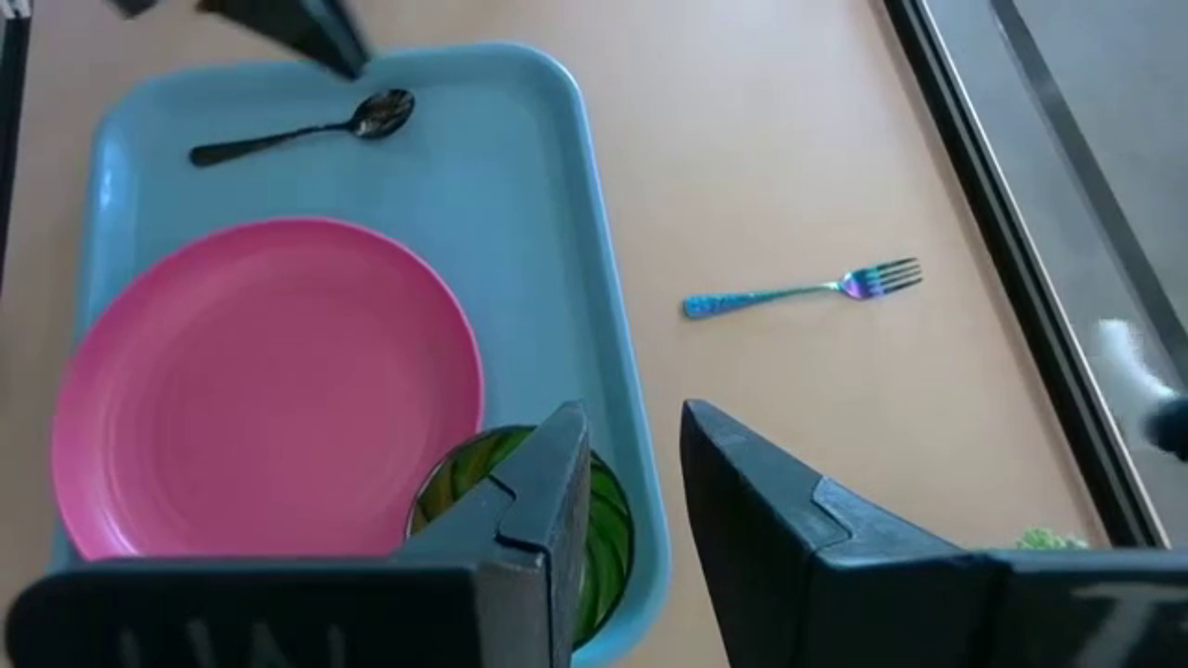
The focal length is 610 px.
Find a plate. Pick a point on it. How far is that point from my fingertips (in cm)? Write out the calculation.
Where the fingertips would meet: at (647, 436), depth ≈ 10.9 cm
Plate: at (270, 399), depth ≈ 39.0 cm
Forward = object depth − fingertip depth = 39.0 − 10.9 = 28.1 cm
Right of the fingertips ≈ -21.7 cm
Down from the fingertips ≈ 2.4 cm
Total distance = √(forward² + right² + down²) = √(28.1² + (-21.7)² + 2.4²) = 35.6 cm
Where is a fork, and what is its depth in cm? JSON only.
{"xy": [873, 281], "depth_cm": 46.2}
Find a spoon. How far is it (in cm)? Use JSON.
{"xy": [385, 110], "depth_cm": 46.3}
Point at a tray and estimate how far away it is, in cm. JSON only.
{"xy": [472, 186], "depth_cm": 45.7}
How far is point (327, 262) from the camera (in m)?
0.415
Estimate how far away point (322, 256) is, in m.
0.414
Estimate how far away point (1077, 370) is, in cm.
44.7
